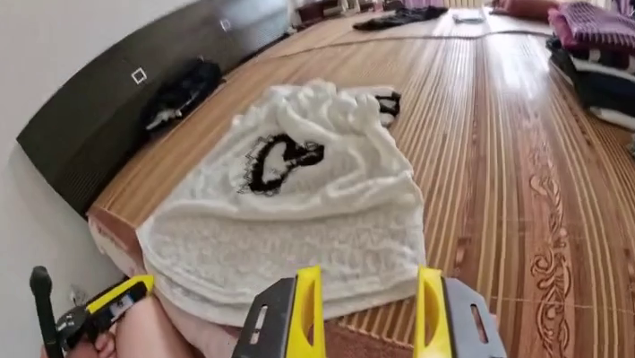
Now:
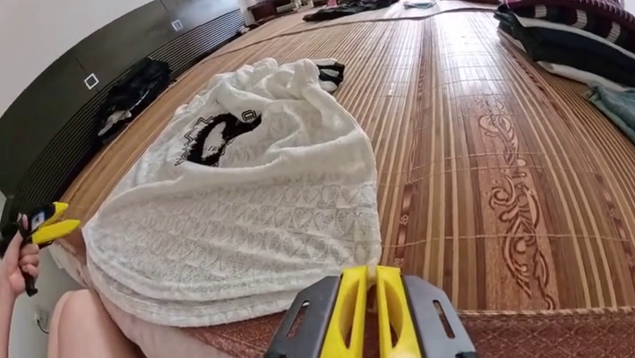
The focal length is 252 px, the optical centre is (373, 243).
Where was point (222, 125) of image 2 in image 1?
[282, 146]
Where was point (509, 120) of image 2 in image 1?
[557, 182]
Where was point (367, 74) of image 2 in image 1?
[423, 105]
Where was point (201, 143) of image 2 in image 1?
[261, 162]
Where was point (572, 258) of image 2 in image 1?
[590, 327]
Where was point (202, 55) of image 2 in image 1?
[250, 54]
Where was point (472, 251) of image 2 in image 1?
[512, 313]
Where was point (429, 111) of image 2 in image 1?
[484, 159]
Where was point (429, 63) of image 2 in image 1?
[483, 99]
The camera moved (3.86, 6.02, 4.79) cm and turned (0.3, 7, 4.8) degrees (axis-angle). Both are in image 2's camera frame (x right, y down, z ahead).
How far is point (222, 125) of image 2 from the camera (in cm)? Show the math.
Same point in image 1: (282, 146)
Lens distortion: too large to triangulate
Depth by eye ~ 46.3 cm
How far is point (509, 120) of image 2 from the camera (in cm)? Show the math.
Same point in image 1: (557, 182)
Lens distortion: too large to triangulate
Depth by eye ~ 30.6 cm
